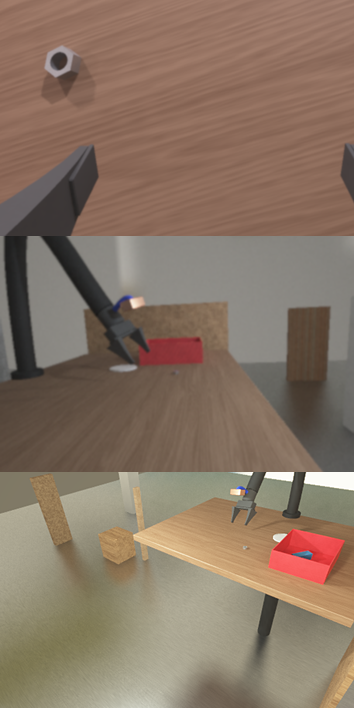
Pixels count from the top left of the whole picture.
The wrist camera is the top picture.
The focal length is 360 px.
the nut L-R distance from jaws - left 0.09 m
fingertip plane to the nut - 0.10 m
